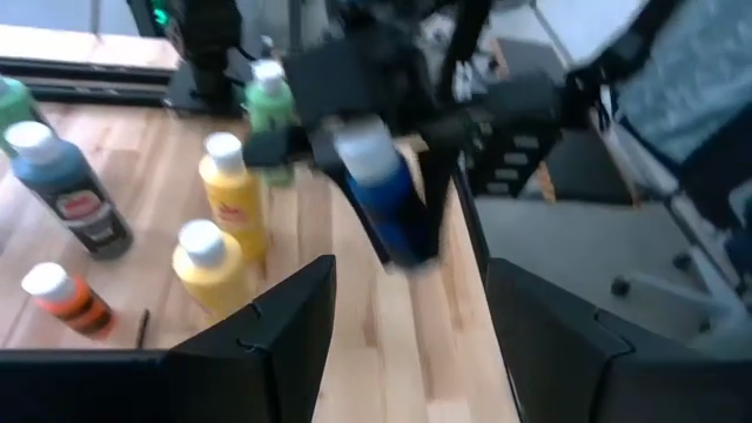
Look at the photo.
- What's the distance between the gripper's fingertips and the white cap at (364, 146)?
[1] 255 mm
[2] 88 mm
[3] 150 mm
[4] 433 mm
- 2
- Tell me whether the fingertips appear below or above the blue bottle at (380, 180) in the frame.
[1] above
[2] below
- 2
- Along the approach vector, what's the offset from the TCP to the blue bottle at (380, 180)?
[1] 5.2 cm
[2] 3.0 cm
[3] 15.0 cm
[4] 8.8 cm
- 4
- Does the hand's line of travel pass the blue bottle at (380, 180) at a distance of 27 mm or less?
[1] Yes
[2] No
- 1
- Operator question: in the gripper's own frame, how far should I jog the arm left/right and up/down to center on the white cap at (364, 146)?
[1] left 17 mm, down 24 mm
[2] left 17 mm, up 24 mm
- 2
